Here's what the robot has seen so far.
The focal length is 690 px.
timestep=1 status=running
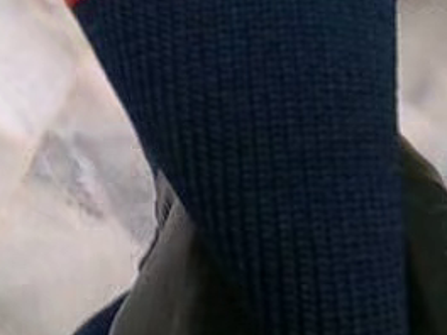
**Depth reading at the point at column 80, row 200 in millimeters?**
825 millimetres

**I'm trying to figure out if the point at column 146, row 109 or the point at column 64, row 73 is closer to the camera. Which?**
the point at column 146, row 109

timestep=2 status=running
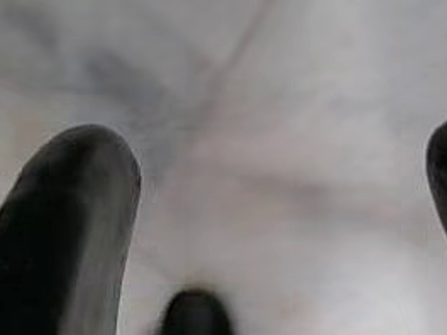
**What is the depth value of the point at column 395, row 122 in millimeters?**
594 millimetres

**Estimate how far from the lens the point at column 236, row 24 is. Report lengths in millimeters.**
587 millimetres

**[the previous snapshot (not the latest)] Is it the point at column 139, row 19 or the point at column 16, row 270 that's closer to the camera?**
the point at column 139, row 19

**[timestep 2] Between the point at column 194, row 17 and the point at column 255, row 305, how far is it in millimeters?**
258 millimetres

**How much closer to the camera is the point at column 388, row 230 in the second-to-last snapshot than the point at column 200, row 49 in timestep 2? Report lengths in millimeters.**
531 millimetres

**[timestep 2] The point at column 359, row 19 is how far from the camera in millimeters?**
585 millimetres

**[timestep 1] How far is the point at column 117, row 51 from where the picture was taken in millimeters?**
61 millimetres

